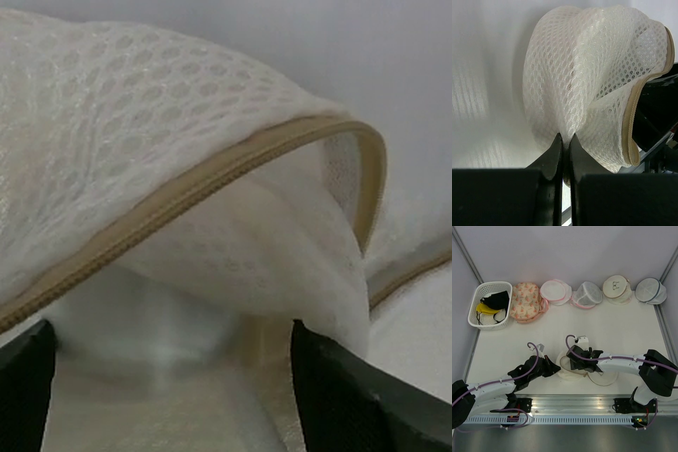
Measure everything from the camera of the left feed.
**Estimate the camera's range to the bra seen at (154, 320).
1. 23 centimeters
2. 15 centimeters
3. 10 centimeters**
2. 15 centimeters

